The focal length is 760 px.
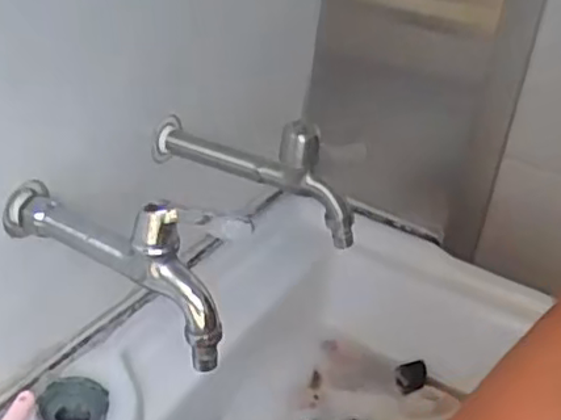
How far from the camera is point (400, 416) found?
763 mm

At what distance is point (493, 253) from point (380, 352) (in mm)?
264

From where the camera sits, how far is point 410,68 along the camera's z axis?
112.7 centimetres

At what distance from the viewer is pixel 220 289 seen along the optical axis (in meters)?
0.81

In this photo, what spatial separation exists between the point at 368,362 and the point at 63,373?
0.36m

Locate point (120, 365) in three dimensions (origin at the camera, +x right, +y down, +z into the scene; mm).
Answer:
(-130, 126, 614)

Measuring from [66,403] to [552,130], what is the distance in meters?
0.71

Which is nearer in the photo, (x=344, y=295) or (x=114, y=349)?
(x=114, y=349)

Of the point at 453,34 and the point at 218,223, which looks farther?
the point at 453,34

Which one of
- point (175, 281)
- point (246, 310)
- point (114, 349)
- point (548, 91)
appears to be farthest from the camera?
point (548, 91)

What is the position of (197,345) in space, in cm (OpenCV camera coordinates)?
(-5.0, 8.2, 45.6)

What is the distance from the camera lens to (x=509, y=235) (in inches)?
39.86

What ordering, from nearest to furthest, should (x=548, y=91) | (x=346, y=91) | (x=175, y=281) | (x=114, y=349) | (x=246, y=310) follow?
1. (x=175, y=281)
2. (x=114, y=349)
3. (x=246, y=310)
4. (x=548, y=91)
5. (x=346, y=91)

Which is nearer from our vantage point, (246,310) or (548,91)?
(246,310)

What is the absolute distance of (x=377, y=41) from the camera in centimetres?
107.4

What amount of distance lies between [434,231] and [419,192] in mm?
159

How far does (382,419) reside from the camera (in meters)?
0.76

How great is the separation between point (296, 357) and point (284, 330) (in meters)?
0.04

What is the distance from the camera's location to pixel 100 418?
544 millimetres

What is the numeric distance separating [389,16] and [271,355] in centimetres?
52.8

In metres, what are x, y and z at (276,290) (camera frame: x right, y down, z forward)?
(-0.004, 0.088, 0.827)

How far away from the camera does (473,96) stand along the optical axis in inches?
46.43

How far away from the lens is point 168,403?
62.8 centimetres
